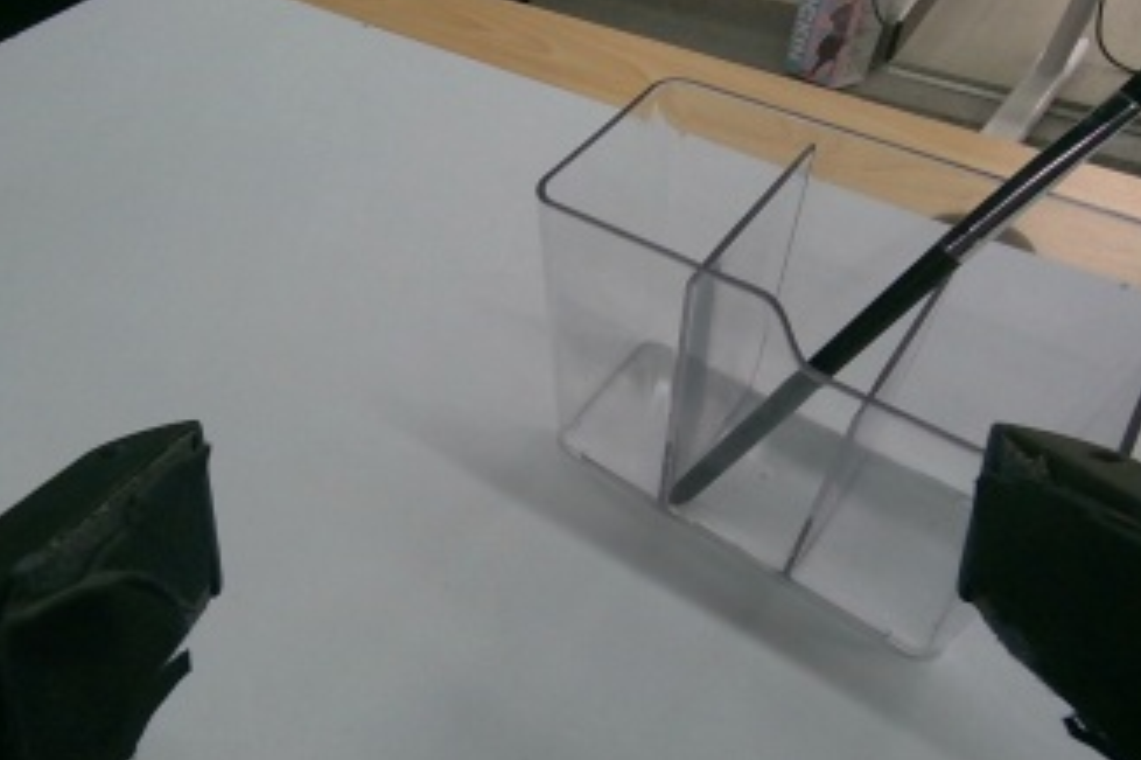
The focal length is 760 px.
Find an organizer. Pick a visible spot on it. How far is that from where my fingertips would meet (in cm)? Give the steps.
Where the fingertips would meet: at (573, 457), depth ≈ 11.2 cm
Organizer: at (747, 246), depth ≈ 18.1 cm
Ahead = object depth - fingertip depth = 18.1 - 11.2 = 6.9 cm
Right of the fingertips ≈ 4.7 cm
Down from the fingertips ≈ -4.6 cm
Straight-line distance = √(ahead² + right² + down²) = √(6.9² + 4.7² + (-4.6)²) = 9.5 cm
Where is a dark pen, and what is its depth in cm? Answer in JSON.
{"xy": [1069, 152], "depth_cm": 15.0}
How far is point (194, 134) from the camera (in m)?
0.39
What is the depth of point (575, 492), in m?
0.25
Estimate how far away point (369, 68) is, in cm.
41.8
